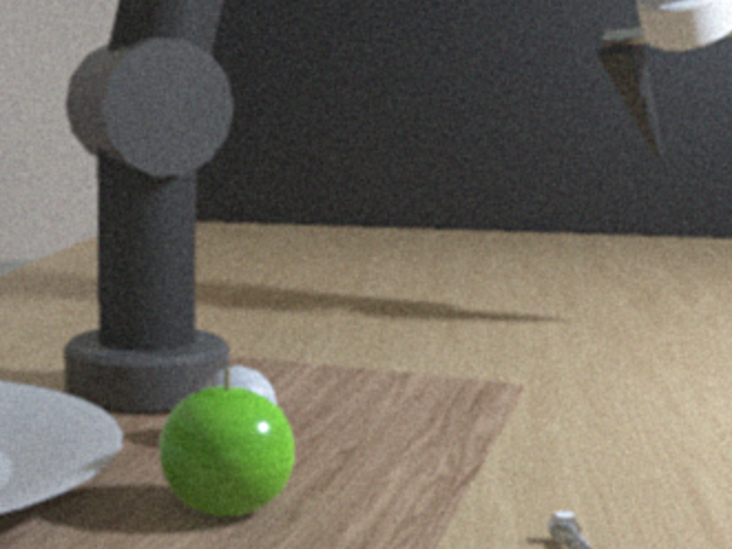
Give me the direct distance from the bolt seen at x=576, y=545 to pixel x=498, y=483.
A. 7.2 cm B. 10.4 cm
B.

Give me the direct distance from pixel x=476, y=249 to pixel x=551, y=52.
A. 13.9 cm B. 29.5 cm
B.

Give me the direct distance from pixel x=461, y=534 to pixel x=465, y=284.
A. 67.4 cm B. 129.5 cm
A.

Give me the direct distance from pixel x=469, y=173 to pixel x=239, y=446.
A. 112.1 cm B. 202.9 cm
A.

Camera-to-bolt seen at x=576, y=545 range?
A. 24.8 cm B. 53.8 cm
B.

